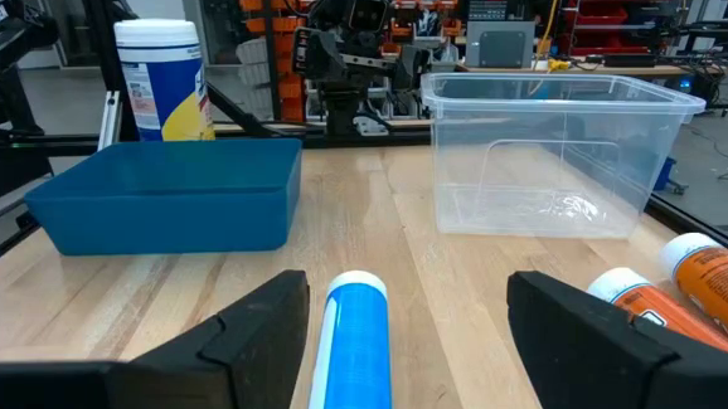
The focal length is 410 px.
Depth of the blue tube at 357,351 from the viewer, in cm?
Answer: 23.5
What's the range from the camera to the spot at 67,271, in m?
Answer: 0.395
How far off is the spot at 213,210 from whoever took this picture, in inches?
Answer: 15.4
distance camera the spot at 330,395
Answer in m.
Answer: 0.207
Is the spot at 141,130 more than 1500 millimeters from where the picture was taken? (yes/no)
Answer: No.
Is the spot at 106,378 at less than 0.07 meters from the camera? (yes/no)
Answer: Yes.
